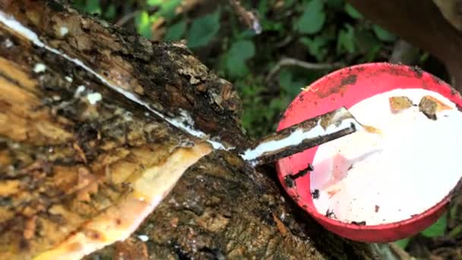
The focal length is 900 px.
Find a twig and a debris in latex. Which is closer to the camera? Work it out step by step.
Twig: pixel (300, 65), depth ~ 107.8 cm
Debris in latex: pixel (431, 106), depth ~ 64.2 cm
Depths: 64.2 < 107.8
Closer: debris in latex
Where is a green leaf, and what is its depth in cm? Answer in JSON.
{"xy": [204, 30], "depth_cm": 110.0}
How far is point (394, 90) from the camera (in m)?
0.678
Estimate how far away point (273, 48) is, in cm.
116.3
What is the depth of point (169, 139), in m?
0.586
